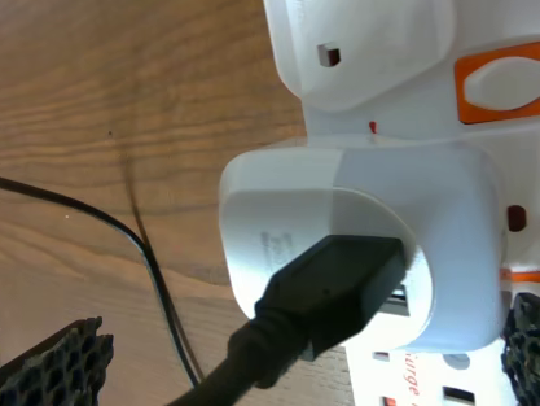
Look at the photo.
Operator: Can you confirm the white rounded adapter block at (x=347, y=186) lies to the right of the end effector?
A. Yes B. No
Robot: A. Yes
